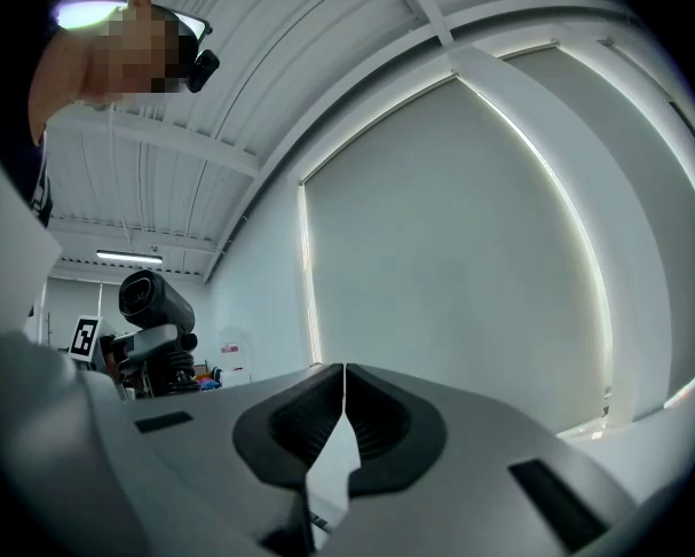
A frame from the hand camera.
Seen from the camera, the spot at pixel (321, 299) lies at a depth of 4 ft.
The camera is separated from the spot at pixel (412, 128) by 3 ft.
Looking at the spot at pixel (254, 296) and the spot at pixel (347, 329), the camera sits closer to the spot at pixel (347, 329).
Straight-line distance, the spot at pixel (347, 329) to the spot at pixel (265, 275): 3 ft.
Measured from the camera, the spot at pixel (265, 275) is 5 ft away.
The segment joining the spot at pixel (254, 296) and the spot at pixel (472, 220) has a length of 7 ft.
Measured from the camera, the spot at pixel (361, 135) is 4 ft away.
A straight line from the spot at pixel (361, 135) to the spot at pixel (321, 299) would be 5 ft long.
